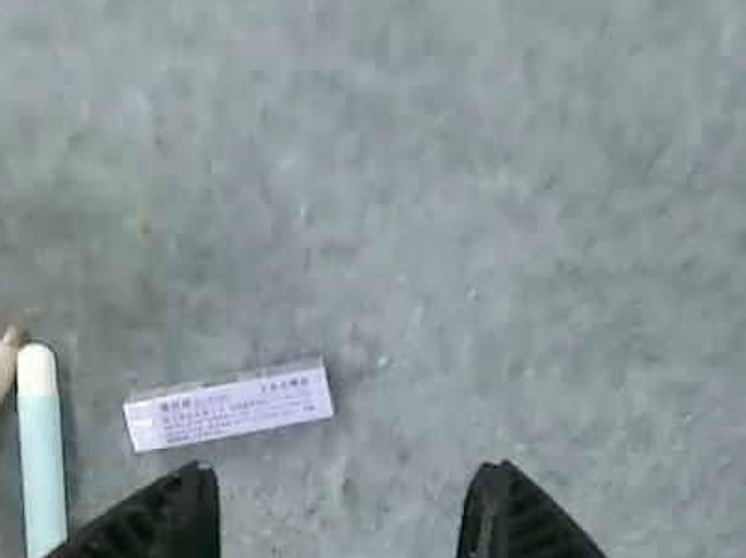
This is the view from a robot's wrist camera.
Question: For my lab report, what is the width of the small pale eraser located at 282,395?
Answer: 1.7 cm

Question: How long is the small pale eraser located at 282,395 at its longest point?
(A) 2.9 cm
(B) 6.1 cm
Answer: B

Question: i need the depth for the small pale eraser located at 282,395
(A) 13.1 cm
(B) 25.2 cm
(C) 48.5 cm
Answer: B

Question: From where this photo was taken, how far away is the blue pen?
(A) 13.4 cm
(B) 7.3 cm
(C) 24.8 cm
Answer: C

